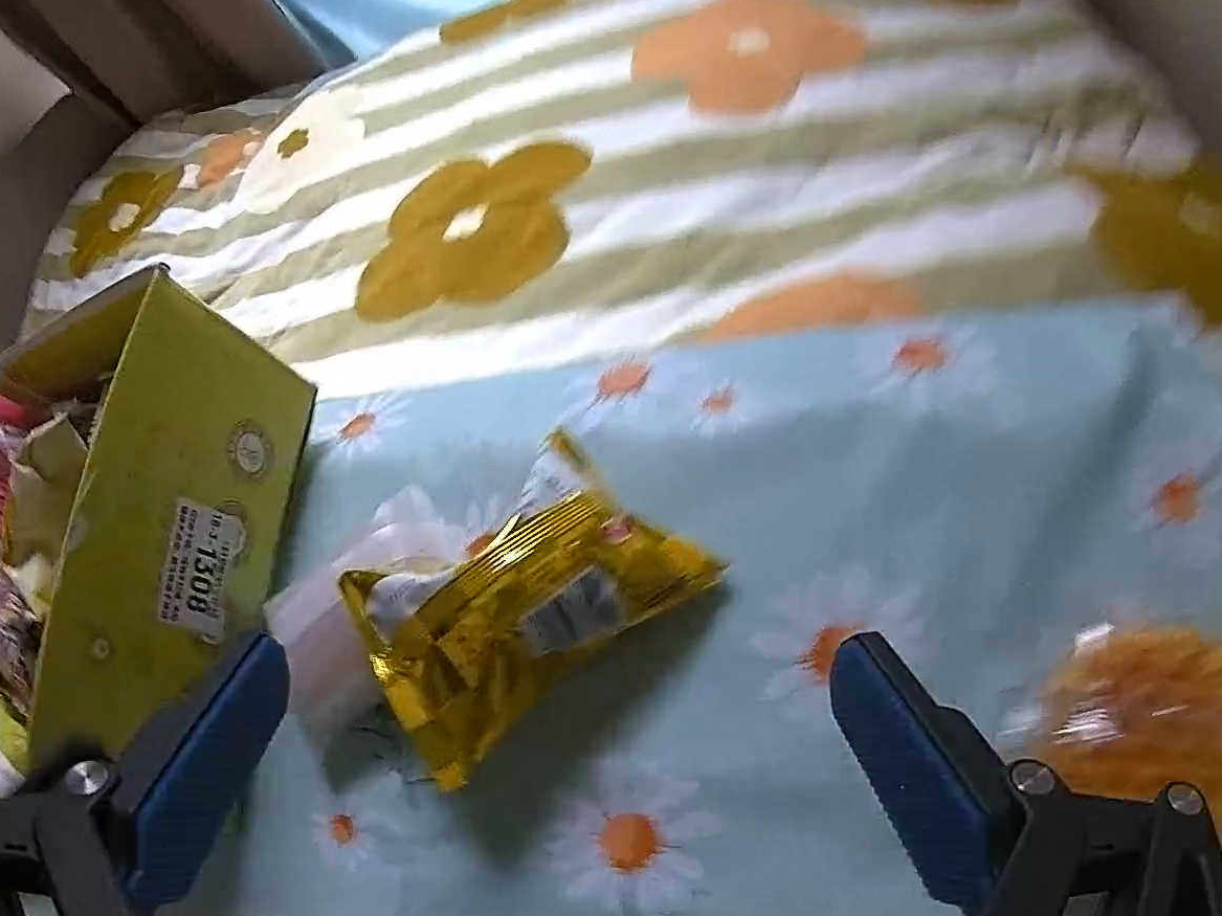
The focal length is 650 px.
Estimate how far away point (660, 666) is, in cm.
20.5
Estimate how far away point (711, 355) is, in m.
0.259
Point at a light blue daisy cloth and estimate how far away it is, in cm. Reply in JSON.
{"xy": [667, 897], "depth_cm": 16.8}
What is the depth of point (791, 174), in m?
0.499
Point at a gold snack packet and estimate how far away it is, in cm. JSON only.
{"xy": [469, 642], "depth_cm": 18.0}
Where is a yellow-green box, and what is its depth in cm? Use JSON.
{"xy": [201, 425], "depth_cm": 24.1}
